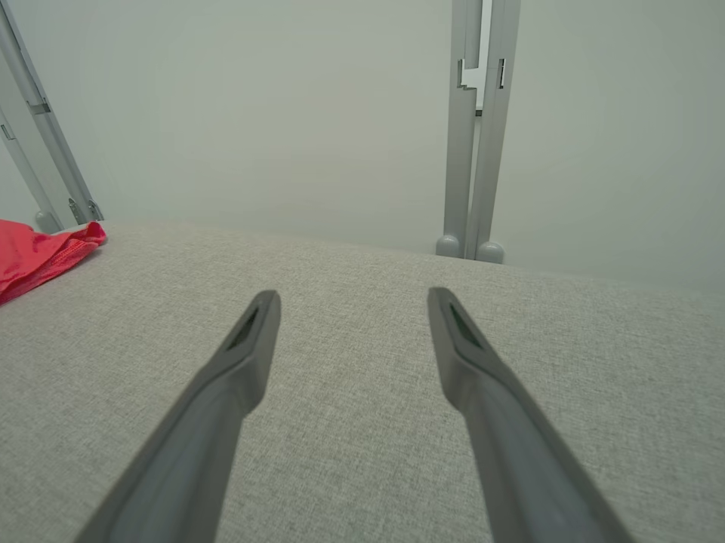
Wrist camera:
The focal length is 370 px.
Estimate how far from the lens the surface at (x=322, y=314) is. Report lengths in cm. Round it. 27 centimeters
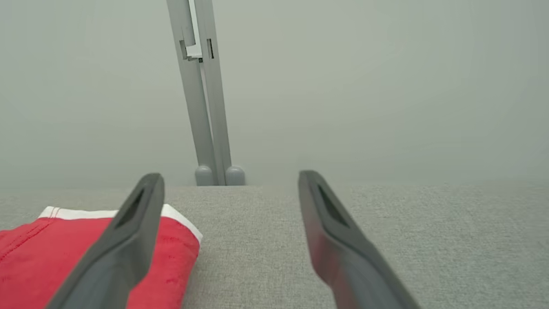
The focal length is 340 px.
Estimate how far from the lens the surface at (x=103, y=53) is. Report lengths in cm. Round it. 62 centimeters
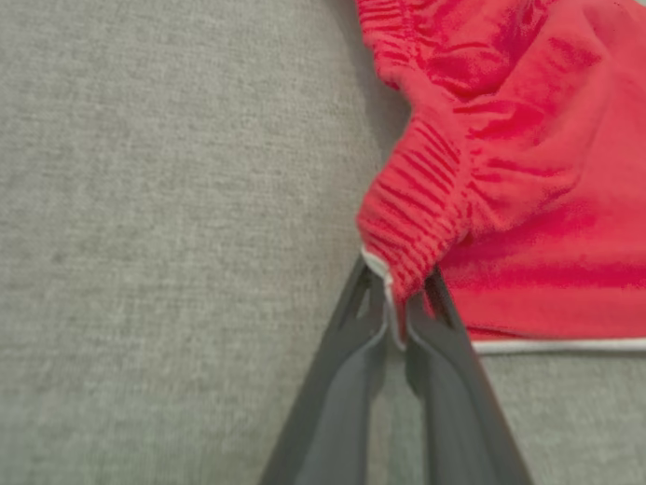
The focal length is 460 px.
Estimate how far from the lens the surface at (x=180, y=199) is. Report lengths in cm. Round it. 11 centimeters
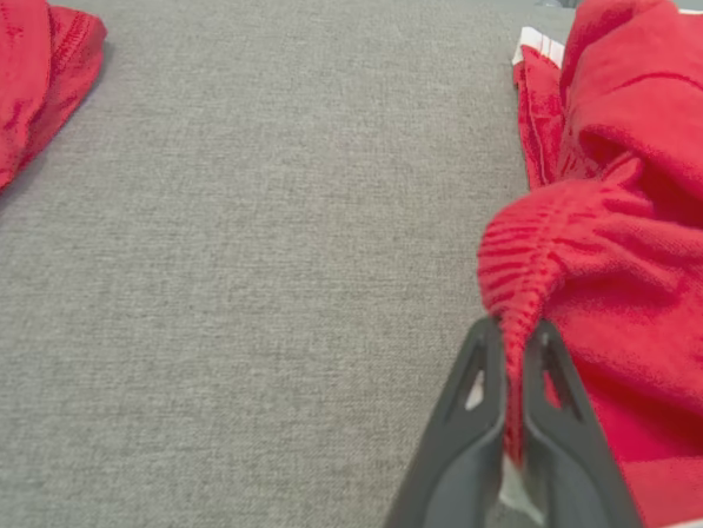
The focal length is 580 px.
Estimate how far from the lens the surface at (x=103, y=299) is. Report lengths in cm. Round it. 20 centimeters
